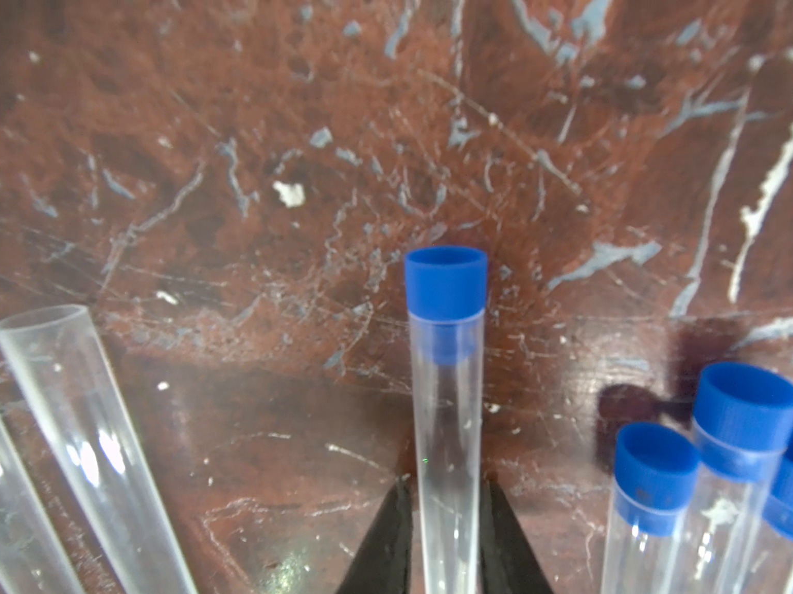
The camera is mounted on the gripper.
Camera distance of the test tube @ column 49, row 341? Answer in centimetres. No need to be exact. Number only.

9

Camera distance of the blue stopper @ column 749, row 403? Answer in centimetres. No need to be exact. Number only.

6

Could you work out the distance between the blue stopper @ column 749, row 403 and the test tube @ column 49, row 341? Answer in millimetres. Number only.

160

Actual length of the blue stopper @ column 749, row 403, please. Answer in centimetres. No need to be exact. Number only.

2

